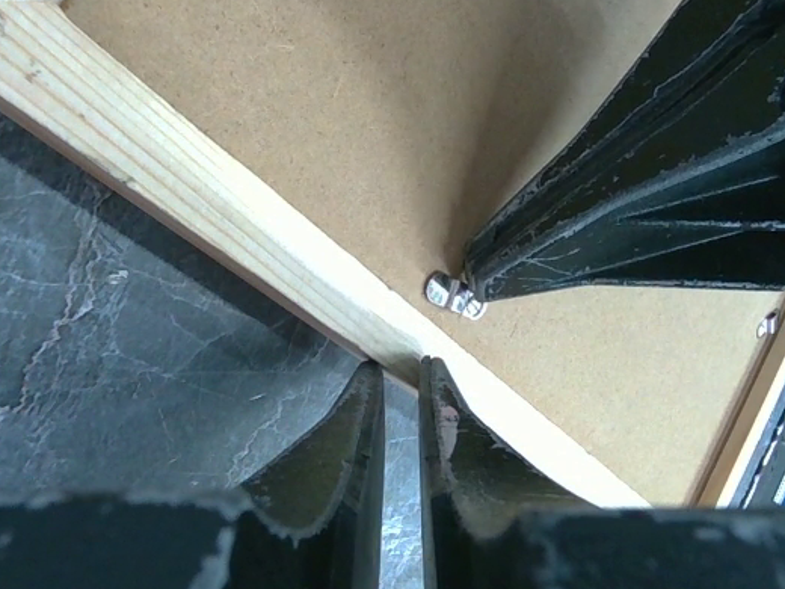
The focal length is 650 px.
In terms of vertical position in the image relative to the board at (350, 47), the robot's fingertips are further down.
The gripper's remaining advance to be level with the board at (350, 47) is 0.040 m.
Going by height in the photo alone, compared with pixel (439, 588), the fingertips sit higher.
